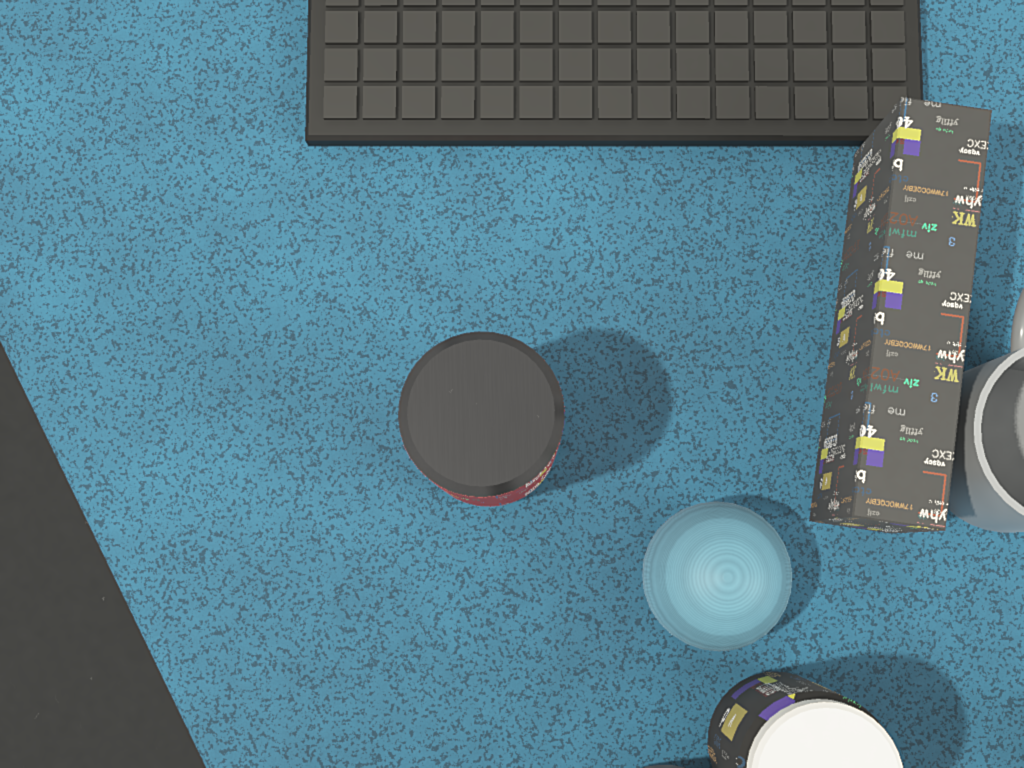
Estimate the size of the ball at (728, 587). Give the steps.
True span ≈ 6.5 cm
Opposite edges: (664, 523), (770, 629)
Span in pixels = √((770 - 664)² + (629 - 523)²) = 150 px
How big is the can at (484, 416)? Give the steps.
True span ≈ 6.9 cm
Opposite edges: (423, 355), (544, 477)
Span in pixels = √((544 - 423)² + (477 - 355)²) = 172 px
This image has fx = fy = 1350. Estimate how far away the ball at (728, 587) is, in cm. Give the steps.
Depth = focal length · true span / span in pixels = 1350 · 6.5 / 150 = 58.5 cm
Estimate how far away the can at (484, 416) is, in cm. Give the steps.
Depth = focal length · true span / span in pixels = 1350 · 6.9 / 172 = 54.2 cm
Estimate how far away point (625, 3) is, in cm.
66.1
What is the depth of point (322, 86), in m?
0.660
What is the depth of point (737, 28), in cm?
65.9
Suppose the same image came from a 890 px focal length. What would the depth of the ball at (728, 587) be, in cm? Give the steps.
Depth = focal length · true span / span in pixels = 890 · 6.5 / 150 = 38.6 cm
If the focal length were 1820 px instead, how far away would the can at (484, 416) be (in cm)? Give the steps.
Depth = focal length · true span / span in pixels = 1820 · 6.9 / 172 = 73.0 cm
